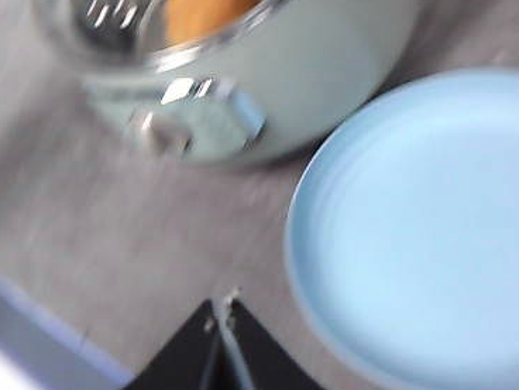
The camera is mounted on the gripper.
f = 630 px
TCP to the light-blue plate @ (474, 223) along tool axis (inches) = 9
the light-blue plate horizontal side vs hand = right
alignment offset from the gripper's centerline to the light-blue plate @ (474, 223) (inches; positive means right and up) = (6, -3)
